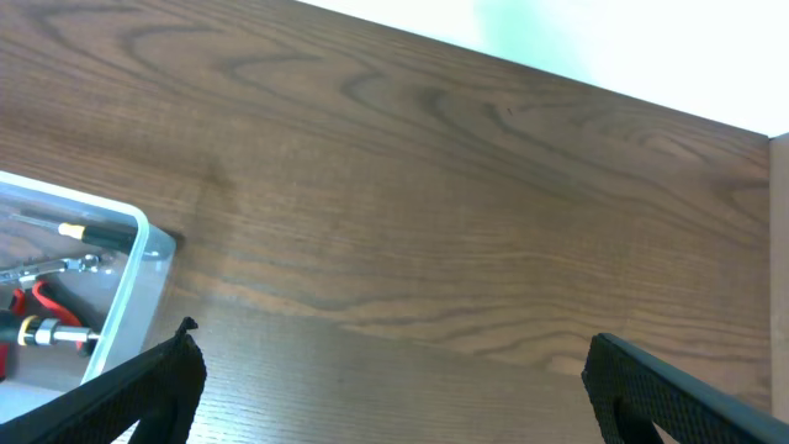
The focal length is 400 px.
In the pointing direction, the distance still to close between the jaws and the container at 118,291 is 175 millimetres.
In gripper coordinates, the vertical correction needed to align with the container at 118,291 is 101 millimetres down.
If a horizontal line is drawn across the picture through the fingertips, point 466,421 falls below it.
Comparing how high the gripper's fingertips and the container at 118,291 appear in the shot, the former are lower.
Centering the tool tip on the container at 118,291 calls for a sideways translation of 205 millimetres left.
